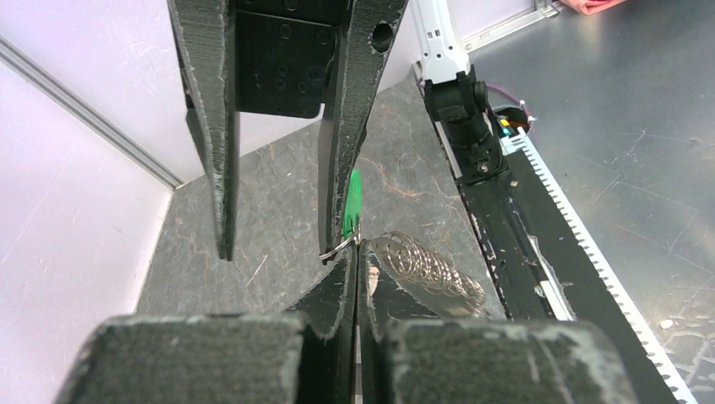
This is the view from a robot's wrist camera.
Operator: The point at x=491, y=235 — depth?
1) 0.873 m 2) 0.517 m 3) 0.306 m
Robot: 2)
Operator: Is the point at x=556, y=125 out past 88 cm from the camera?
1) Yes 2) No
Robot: 2)
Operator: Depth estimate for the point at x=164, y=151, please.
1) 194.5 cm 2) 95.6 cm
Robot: 2)
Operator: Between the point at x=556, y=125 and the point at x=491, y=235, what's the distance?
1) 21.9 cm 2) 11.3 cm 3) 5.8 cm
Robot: 1)
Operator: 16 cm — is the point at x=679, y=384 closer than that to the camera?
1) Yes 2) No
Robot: 2)
